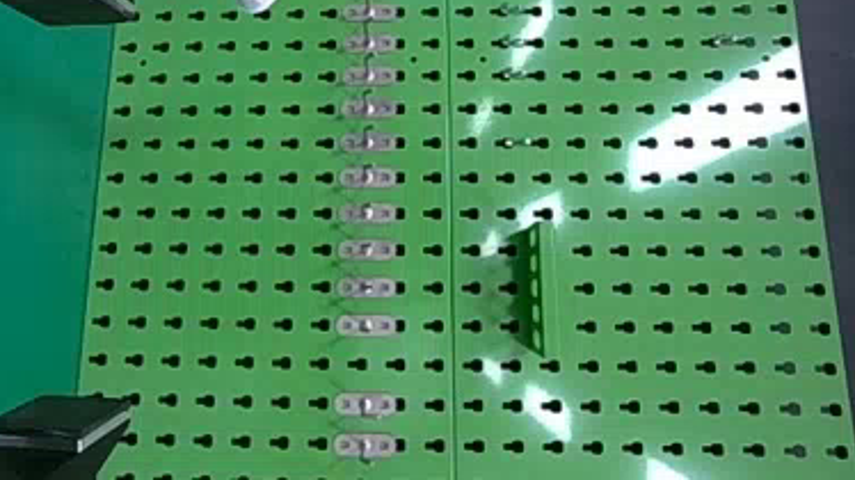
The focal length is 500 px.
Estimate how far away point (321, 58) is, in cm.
71.9
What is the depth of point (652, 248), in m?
0.67
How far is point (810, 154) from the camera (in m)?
0.67
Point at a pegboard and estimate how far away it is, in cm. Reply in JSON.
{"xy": [570, 186], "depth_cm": 67.4}
